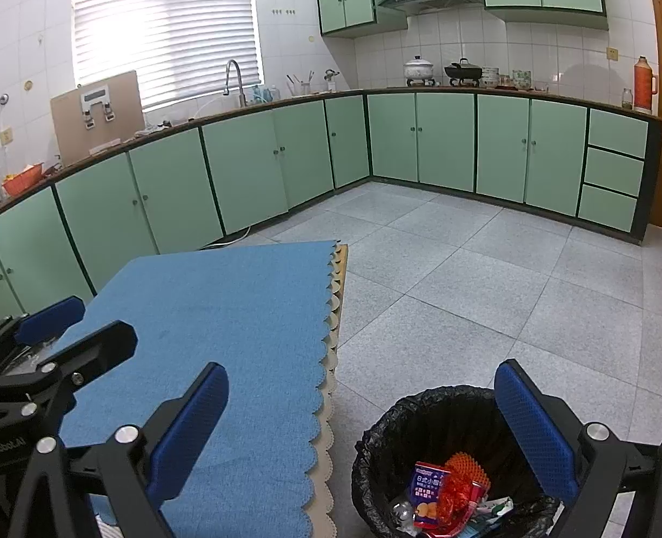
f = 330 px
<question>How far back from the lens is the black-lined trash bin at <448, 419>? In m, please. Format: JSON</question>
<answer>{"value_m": 0.56}</answer>
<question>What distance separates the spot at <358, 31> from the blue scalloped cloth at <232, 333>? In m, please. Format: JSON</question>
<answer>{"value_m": 2.89}</answer>
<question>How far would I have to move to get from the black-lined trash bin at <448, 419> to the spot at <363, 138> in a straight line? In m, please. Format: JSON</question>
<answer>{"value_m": 2.33}</answer>
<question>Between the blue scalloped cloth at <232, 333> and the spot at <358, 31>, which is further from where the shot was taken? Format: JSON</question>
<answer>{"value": "spot at <358, 31>"}</answer>
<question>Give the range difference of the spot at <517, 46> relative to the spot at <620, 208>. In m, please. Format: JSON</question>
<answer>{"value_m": 0.38}</answer>
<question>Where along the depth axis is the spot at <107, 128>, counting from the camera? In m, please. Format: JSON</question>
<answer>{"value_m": 1.39}</answer>
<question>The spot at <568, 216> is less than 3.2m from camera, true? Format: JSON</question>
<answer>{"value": true}</answer>
